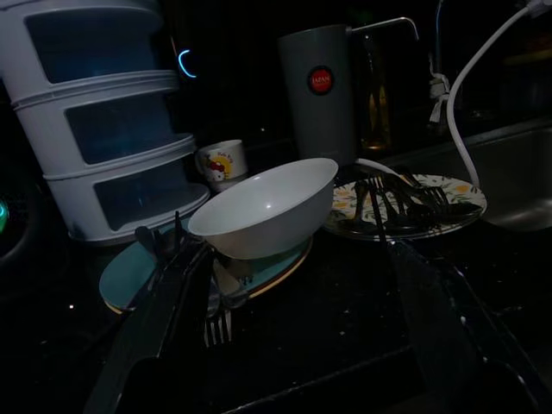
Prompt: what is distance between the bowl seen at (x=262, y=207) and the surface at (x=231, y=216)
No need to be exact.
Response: approx 0.04 m

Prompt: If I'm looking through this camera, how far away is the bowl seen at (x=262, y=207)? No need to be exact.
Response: Somewhere near 0.40 m.

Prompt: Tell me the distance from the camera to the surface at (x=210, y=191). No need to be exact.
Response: 0.62 m or so.

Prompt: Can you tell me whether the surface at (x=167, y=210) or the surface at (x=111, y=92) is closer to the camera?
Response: The surface at (x=111, y=92) is the nearer one.

